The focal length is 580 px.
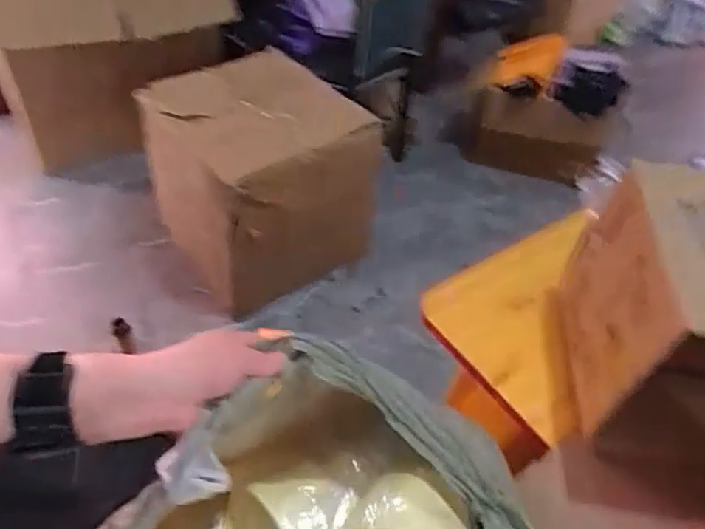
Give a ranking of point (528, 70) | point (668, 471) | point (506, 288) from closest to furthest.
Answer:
point (668, 471)
point (506, 288)
point (528, 70)

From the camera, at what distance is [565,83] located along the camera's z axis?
6.585 ft

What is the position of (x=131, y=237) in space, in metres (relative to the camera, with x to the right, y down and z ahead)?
(-0.752, -0.092, 1.978)

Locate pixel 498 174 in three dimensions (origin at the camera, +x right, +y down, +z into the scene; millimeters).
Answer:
(565, -346, 2243)

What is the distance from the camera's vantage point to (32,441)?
37.3cm

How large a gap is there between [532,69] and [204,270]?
1327 millimetres

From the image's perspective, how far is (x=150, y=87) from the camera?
150.8 cm

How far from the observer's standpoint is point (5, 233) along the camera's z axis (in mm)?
1875

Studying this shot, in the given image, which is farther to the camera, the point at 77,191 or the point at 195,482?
the point at 77,191

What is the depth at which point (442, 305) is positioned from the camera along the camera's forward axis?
0.939m

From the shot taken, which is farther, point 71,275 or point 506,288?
point 71,275

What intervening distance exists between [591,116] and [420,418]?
6.407 feet

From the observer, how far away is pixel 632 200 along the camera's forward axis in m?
0.789

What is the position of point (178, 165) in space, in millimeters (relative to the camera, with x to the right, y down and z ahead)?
(-472, -269, 1574)

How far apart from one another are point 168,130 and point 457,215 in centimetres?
102.3

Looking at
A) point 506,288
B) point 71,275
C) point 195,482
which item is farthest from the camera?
point 71,275

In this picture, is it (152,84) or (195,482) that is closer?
(195,482)

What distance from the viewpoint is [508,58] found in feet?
6.933

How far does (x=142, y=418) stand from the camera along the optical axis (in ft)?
1.302

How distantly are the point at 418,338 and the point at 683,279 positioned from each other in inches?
46.16

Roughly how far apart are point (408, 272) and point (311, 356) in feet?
4.347

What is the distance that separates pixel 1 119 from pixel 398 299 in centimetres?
164.3

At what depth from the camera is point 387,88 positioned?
2.203 metres
